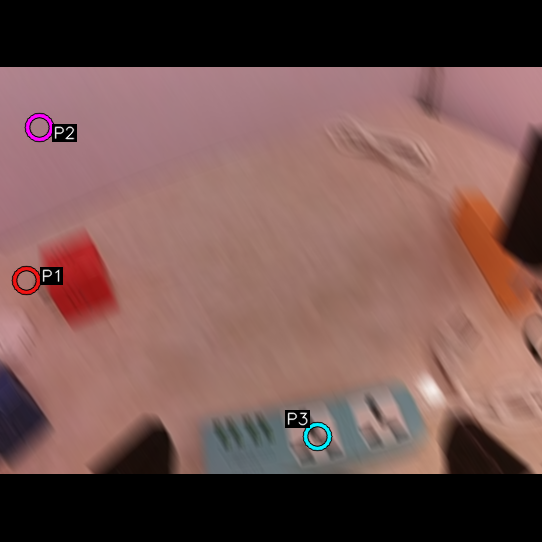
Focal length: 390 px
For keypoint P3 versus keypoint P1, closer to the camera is keypoint P3.
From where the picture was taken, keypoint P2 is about 42.7 cm away.
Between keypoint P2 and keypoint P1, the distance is 20.1 cm.
